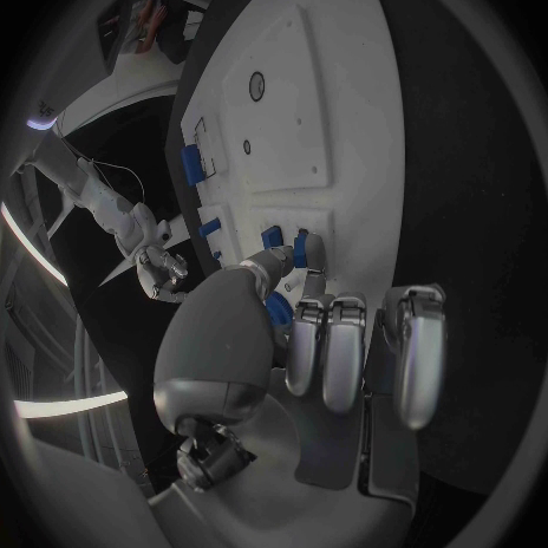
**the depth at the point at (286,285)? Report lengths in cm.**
Around 17.6 cm.

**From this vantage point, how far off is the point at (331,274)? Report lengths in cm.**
It's roughly 13.2 cm from the lens.

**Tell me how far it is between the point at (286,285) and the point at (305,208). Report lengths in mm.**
About 74 mm.

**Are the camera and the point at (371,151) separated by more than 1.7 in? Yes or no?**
yes

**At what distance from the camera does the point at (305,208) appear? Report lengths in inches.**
About 5.0 in.

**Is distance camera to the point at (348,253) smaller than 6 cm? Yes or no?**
no

